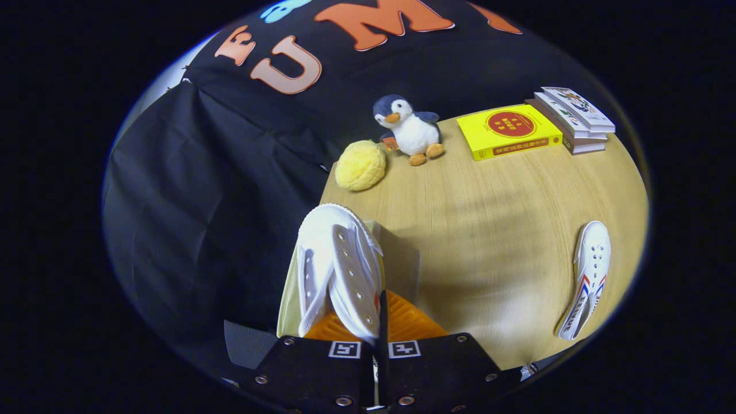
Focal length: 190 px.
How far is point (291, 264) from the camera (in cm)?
32.7
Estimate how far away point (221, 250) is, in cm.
63.5
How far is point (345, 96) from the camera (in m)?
0.59
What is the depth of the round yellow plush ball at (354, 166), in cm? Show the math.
Actual size ≈ 14.5 cm
Edge pixels: (335, 166), (386, 166)
Apparent size = 386 - 335 = 51 px
Depth = focal length · actual size / apparent size = 190 · 14.5 / 51 = 54.0 cm
